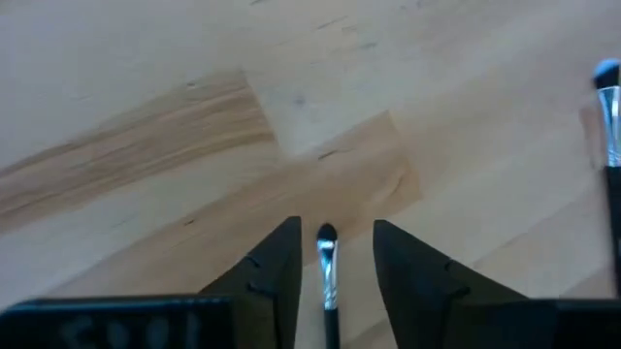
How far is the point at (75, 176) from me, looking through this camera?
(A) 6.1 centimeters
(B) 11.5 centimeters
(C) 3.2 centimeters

(B) 11.5 centimeters

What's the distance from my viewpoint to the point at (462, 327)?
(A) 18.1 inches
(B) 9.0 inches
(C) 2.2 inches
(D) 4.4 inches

(C) 2.2 inches

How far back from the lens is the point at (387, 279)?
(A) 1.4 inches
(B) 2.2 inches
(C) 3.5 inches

(C) 3.5 inches

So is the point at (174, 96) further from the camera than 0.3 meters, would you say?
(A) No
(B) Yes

(A) No

